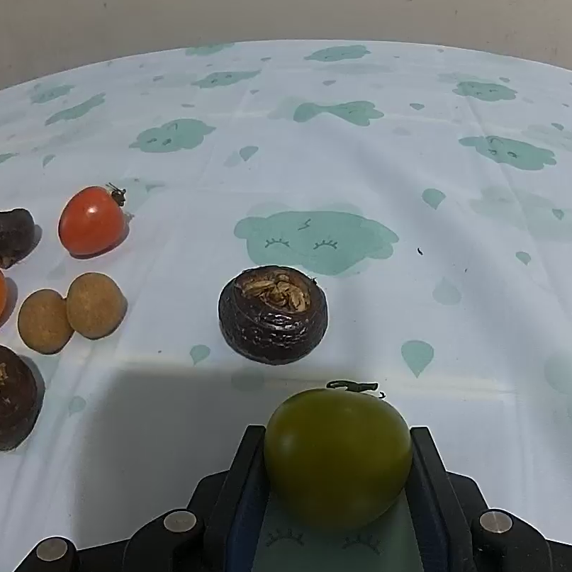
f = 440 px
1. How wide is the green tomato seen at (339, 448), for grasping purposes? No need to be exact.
Maybe 35 millimeters.
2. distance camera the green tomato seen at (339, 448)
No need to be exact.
It's 98 millimeters away.
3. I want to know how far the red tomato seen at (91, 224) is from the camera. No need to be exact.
174 millimeters.
